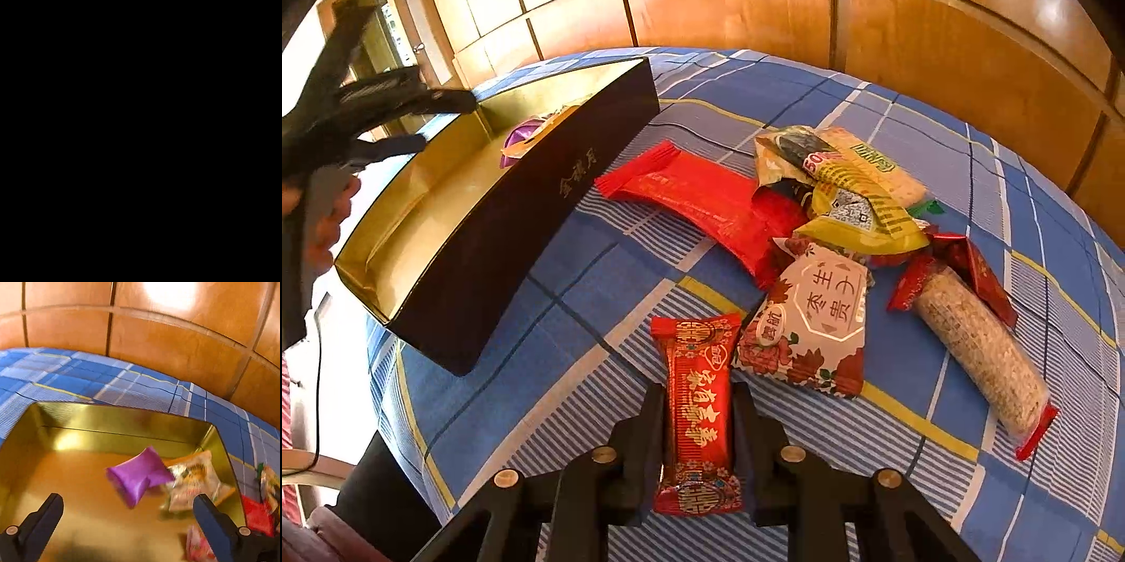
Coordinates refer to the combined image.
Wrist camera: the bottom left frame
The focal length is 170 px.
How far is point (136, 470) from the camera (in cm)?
19.1
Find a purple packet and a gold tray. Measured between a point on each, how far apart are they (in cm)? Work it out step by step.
Purple packet: at (137, 474), depth ≈ 18.8 cm
Gold tray: at (18, 469), depth ≈ 19.8 cm
Offset across the image ≈ 16.1 cm
Depth offset = 19.8 - 18.8 = 1.0 cm
Distance = √(offset across the image² + depth offset²) = √(16.1² + 1.0²) = 16.1 cm
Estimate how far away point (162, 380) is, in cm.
39.0
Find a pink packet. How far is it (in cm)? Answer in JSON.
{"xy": [198, 549], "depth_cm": 14.4}
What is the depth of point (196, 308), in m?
0.286
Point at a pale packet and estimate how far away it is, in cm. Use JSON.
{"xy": [195, 480], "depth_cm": 18.1}
